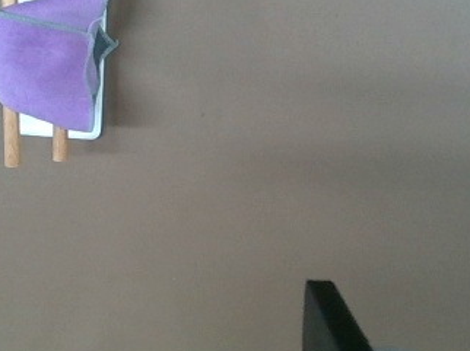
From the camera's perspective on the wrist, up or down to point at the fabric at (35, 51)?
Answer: up
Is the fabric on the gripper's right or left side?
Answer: left
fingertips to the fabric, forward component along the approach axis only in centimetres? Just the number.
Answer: 34.0
